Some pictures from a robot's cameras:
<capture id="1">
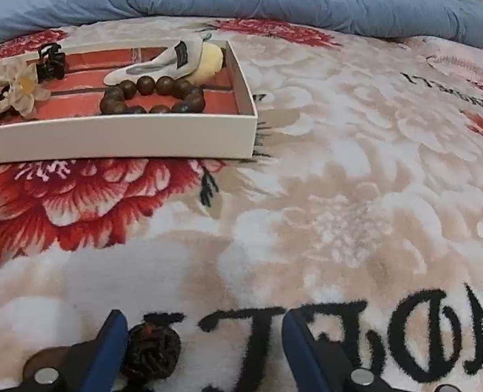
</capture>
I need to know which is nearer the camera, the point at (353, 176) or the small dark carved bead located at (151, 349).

the small dark carved bead located at (151, 349)

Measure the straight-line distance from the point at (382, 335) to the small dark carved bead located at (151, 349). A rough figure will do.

106 millimetres

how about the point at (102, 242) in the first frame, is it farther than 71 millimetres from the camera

yes

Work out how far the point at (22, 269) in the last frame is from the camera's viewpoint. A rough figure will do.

137 millimetres

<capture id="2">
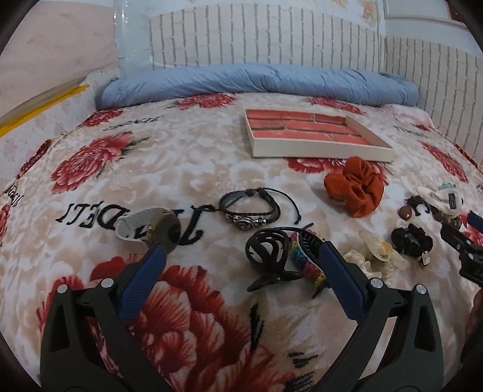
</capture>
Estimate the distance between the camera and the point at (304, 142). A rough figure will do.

297 millimetres

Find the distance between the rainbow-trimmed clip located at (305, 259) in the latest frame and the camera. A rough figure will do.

150 millimetres

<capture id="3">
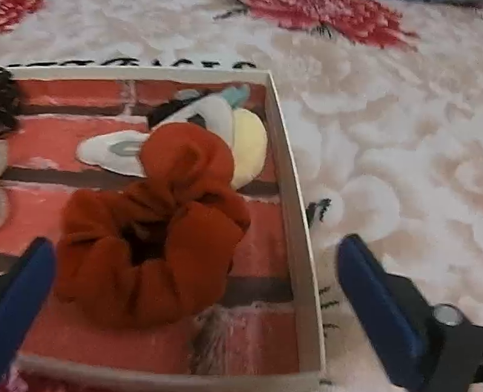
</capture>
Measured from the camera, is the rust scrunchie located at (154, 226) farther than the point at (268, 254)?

no

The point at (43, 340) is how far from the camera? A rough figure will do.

160 millimetres

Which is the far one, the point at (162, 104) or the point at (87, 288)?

the point at (162, 104)

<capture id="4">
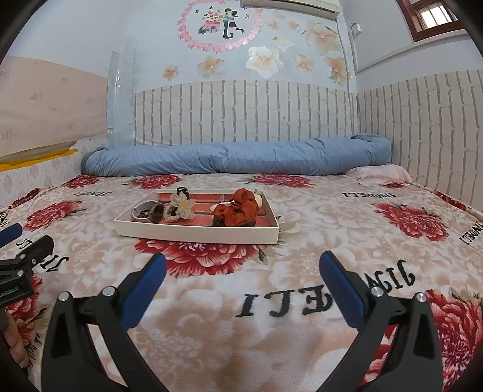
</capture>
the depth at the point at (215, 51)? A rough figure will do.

1092 millimetres

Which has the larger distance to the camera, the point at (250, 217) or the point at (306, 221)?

the point at (306, 221)

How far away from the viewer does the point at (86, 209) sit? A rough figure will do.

439 millimetres

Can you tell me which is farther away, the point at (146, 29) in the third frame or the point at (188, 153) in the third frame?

the point at (146, 29) in the third frame

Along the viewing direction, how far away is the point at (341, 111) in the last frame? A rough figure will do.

1230 millimetres

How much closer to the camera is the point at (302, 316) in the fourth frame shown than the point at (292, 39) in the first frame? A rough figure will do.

377 millimetres

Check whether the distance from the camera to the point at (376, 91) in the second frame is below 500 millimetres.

no

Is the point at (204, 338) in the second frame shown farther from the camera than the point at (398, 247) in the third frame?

no

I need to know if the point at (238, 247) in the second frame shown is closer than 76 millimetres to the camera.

no

